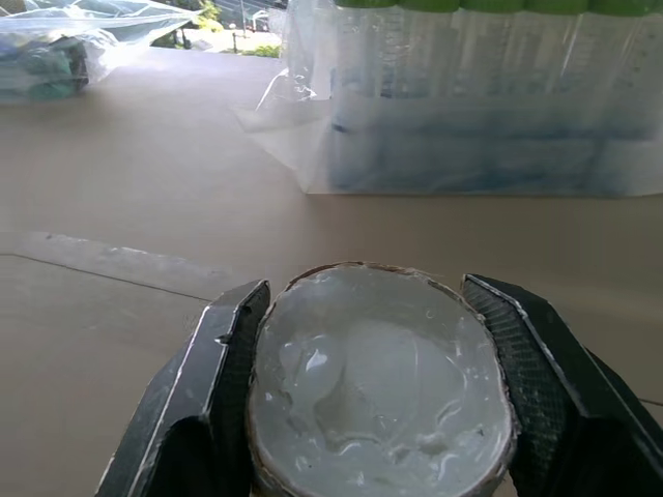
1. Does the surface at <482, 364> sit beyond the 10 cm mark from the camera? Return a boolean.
False
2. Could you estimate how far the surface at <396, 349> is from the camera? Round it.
8 cm.
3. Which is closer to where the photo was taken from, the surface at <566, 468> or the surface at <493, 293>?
The surface at <566, 468>.
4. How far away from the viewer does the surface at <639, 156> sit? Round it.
25 cm.
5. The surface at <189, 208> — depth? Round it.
25 cm.
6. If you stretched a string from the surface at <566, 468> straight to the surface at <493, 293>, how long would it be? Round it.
3 cm.
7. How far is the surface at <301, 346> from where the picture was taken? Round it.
8 cm.
